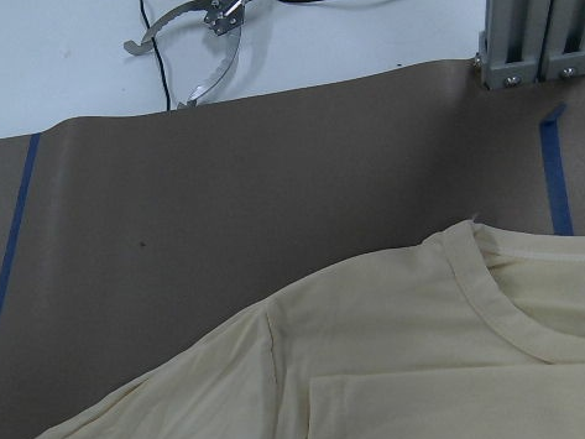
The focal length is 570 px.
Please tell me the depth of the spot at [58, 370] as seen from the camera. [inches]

15.1 in

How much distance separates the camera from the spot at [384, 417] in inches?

12.5 in

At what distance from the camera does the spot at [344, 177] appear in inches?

15.3 in

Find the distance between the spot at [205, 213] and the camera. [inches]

16.0 in

